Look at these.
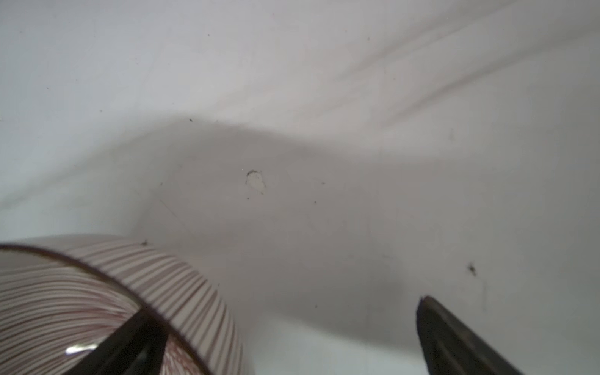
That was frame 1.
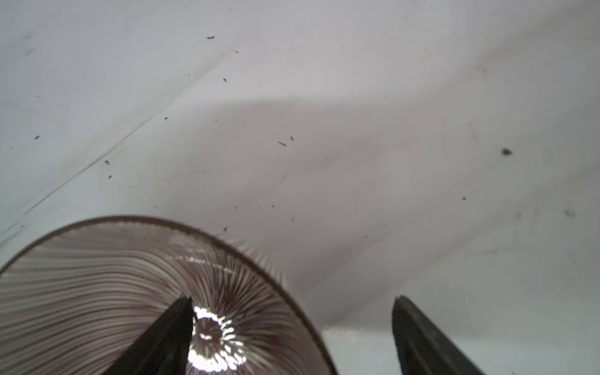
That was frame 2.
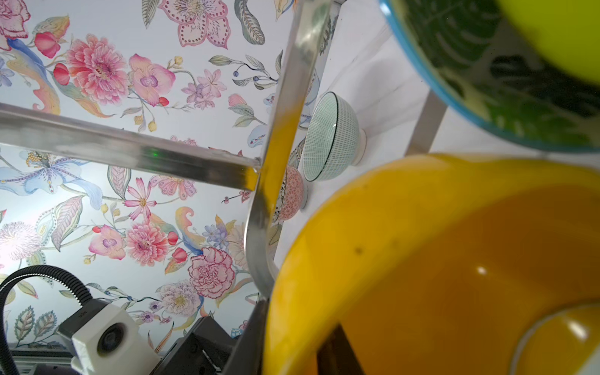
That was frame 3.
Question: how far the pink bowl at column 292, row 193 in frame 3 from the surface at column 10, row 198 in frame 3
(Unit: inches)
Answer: 26.1 inches

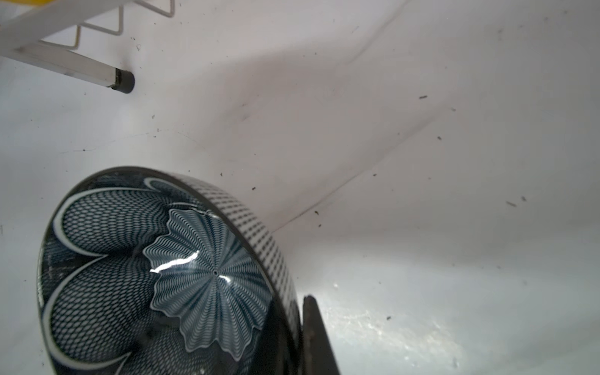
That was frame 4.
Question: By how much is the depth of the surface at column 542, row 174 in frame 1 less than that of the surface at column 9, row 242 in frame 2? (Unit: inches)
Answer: 1.4 inches

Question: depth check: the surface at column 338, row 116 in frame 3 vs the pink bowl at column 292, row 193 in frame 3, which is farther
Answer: the pink bowl at column 292, row 193 in frame 3

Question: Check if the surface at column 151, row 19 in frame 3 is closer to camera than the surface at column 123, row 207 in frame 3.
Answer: yes

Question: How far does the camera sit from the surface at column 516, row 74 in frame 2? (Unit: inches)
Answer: 4.3 inches

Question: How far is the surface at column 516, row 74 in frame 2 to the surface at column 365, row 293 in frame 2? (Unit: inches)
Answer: 4.3 inches

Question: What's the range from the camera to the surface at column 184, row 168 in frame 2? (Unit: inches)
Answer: 4.8 inches

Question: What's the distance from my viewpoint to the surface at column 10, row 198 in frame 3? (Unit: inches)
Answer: 22.2 inches

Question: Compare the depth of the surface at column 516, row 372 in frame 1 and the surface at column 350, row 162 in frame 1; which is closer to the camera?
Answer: the surface at column 516, row 372 in frame 1

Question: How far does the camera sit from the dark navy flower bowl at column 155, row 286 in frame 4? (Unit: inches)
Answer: 5.2 inches

